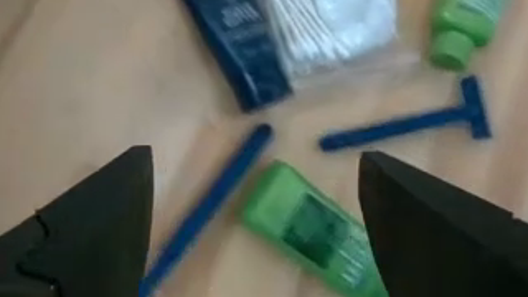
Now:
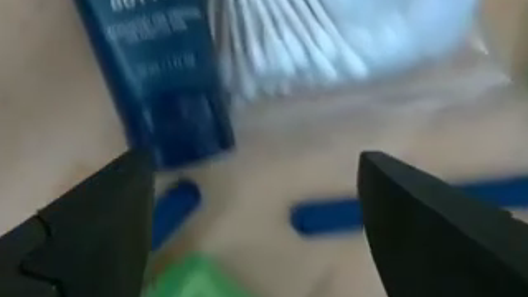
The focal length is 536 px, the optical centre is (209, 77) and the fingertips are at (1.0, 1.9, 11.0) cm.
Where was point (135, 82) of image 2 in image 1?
[240, 62]
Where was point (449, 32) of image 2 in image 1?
[385, 32]
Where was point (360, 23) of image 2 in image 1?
[342, 29]
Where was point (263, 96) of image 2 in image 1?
[296, 72]
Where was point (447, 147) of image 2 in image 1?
[396, 97]
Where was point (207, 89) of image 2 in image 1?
[274, 66]
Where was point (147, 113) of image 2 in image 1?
[248, 76]
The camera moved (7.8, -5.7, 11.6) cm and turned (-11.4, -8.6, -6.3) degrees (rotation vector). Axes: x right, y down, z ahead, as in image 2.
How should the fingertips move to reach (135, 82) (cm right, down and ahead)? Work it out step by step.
Match in image 1: (240, 62)
Lens distortion: small
Corrected for the turn = (240, 62) rotated by (11.4, 8.6, 6.3) degrees = (332, -40)
Shift in x = 332 − 135 = 197 px
Pixels from centre = 332 − 209 = 123 px
Depth = (focal length × move right − pixels from centre × move ahead) ÷ shift = (536 × 7.8 − 123 × 11.6) ÷ 197 = (4180.8 − 1426.8) ÷ 197 = 2754 ÷ 197 = 14.0 cm
Right of the camera = (x − centre x) × depth ÷ focal length = (135 − 209) × 14.0 ÷ 536 = -1.9 cm
Down from the camera = (y − centre y) × depth ÷ focal length = (82 − 77) × 14.0 ÷ 536 = 0.1 cm
Offset = (right, down, depth) − fingertips = (-1.9, 0.1, 14.0) − (1.0, 1.9, 11.0) = (-2.9, -1.8, 3.0) cm
If I closed now, would that point be between the fingertips? no
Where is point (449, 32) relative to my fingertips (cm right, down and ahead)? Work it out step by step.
Match in image 1: (385, 32)
Lens distortion: small
Corrected for the turn = (385, 32) rotated by (11.4, 8.6, 6.3) degrees = (498, -59)
Shift in y = -59 − 32 = -91 px
Pixels from centre = -59 − 77 = -136 px
Depth = (focal length × move down − pixels from centre × move ahead) ÷ shift = (536 × (-5.7) − (-136) × 11.6) ÷ (-91) = (-3055.2 − (-1577.6)) ÷ (-91) = -1477.6 ÷ (-91) = 16.2 cm
Right of the camera = (x − centre x) × depth ÷ focal length = (449 − 209) × 16.2 ÷ 536 = 7.3 cm
Down from the camera = (y − centre y) × depth ÷ focal length = (32 − 77) × 16.2 ÷ 536 = -1.4 cm
Offset = (right, down, depth) − fingertips = (7.3, -1.4, 16.2) − (1.0, 1.9, 11.0) = (6.3, -3.3, 5.2) cm
If I closed now, would that point be between the fingertips? no
